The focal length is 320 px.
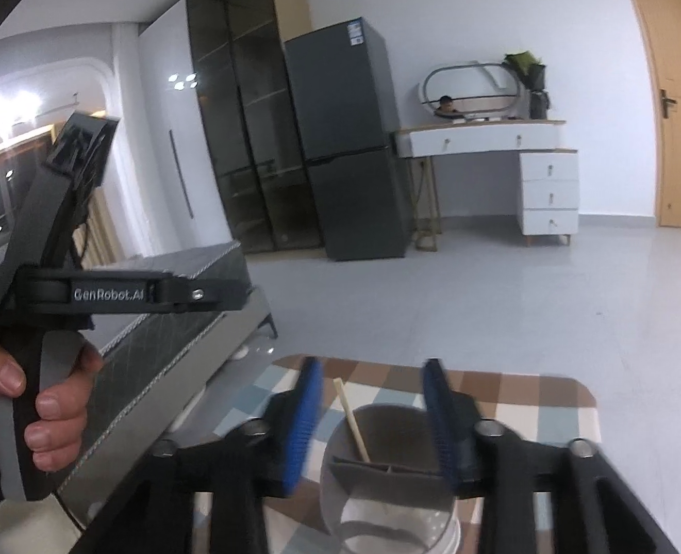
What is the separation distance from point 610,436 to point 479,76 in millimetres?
1976

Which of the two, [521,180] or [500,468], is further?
[521,180]

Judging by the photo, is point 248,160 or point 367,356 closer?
point 367,356

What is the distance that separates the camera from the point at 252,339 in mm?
1375

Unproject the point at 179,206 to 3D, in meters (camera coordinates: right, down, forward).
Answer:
(-1.386, -0.597, 2.423)

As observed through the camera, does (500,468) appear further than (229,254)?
No

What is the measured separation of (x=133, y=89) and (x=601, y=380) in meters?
3.459

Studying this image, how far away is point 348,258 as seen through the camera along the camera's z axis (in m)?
1.952

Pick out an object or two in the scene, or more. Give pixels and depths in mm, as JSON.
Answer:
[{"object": "holder", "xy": [391, 519], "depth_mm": 212}]

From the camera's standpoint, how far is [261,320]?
124.8cm

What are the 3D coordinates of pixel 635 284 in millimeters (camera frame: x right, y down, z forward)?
(1361, 28, 1001)

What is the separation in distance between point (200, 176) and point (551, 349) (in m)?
2.454

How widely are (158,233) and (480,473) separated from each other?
2888 millimetres

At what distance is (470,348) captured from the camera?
1.006 metres

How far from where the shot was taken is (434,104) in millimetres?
1748

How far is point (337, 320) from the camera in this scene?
1370 millimetres

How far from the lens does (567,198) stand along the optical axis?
4.413 ft

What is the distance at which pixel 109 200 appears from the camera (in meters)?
3.079
